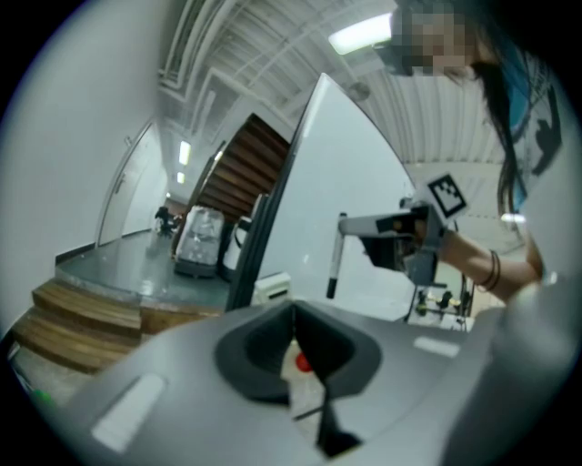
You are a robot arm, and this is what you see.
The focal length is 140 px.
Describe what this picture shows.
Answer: A fisheye view from a gripper shows a large whiteboard in an indoor space, with a person on the right and a second gripper device holding a marker-like object in front of the board.
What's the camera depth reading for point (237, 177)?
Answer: Approx. 2.38 m.
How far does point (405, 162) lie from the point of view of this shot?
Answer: Approx. 1.76 m.
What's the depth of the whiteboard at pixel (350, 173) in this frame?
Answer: Approx. 0.37 m.
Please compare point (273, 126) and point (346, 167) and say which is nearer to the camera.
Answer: Point (346, 167).
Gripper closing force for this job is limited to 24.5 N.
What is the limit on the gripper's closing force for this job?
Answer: 24.5 N
